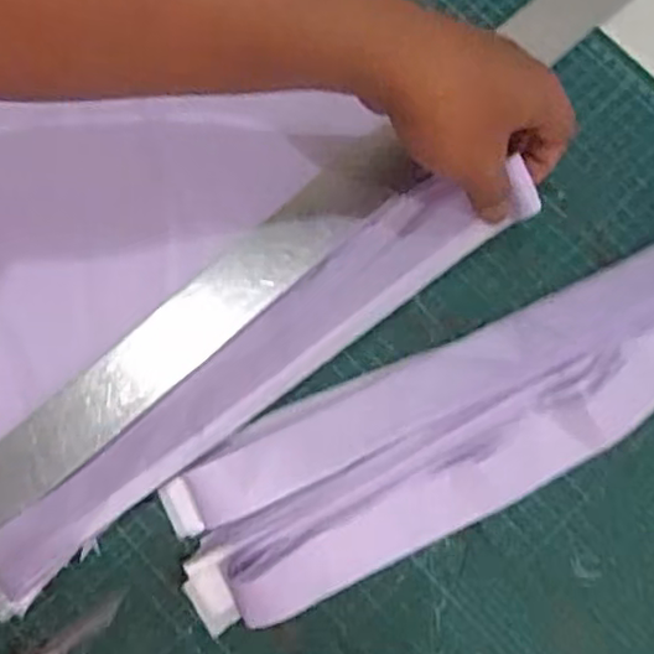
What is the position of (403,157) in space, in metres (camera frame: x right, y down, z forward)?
(0.044, -0.098, 0.453)

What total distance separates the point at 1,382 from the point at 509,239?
29.7cm

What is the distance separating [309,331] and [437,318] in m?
0.08

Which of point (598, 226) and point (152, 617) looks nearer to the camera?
point (152, 617)

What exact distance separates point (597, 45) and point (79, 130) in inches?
12.54

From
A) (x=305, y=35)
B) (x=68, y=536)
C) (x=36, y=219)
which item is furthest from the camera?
(x=36, y=219)

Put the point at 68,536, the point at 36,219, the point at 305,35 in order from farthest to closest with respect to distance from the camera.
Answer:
the point at 36,219, the point at 68,536, the point at 305,35

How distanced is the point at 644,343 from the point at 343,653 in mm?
234

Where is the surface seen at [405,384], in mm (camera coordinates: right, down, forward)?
(43, 32, 433)

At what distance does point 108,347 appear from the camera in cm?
42.7

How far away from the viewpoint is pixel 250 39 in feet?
0.96

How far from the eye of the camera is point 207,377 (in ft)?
1.38

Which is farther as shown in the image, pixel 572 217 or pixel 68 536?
pixel 572 217

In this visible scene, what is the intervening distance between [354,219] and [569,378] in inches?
5.85

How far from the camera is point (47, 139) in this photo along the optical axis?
17.31 inches

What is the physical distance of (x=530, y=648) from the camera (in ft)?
1.35

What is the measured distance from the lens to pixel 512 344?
43.8cm

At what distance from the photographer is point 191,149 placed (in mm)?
449

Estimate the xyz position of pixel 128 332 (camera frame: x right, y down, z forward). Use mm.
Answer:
(-109, 3, 429)

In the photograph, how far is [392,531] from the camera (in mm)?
413

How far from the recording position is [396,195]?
1.478 ft

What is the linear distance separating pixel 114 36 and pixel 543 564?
33.4cm

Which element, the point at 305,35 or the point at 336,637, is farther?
the point at 336,637
